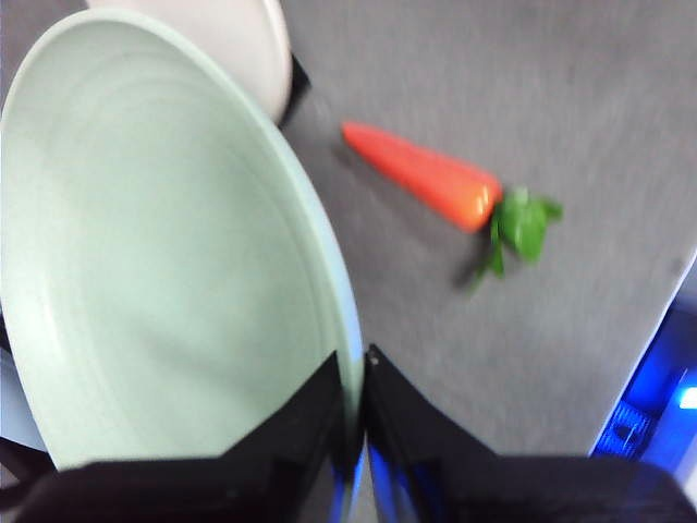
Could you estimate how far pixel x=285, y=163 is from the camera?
0.109 m.
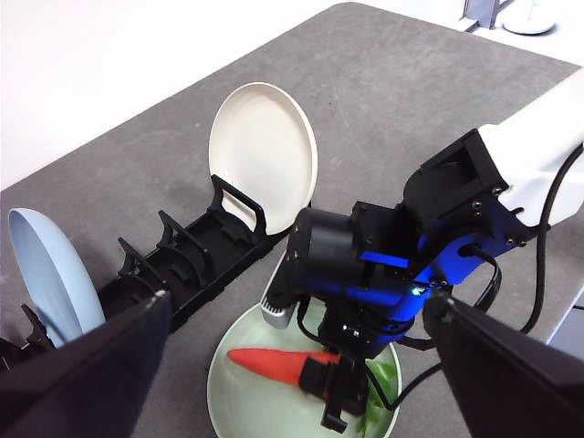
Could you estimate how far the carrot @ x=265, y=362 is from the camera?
0.444 m.
